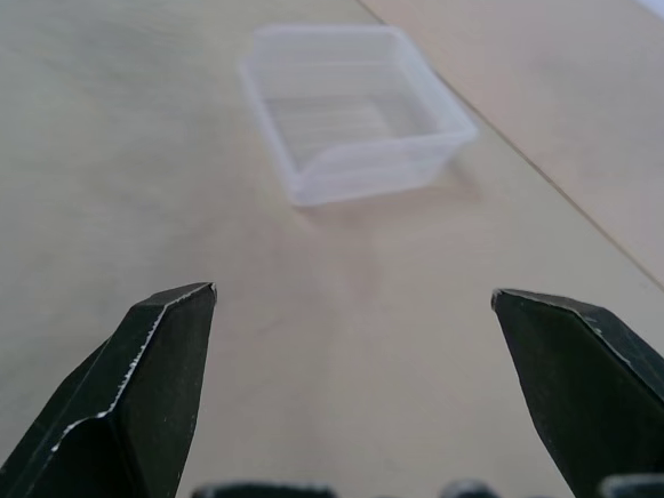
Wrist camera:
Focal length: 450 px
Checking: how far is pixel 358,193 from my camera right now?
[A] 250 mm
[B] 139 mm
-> A
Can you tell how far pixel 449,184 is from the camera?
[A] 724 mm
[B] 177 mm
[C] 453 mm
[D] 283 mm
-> D
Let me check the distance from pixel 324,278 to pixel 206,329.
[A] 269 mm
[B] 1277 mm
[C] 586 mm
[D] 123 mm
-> D
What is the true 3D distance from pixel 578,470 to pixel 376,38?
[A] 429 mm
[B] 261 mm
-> B
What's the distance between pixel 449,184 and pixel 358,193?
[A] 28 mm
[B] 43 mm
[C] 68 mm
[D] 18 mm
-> C
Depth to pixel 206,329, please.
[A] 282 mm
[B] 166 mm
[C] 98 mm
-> C
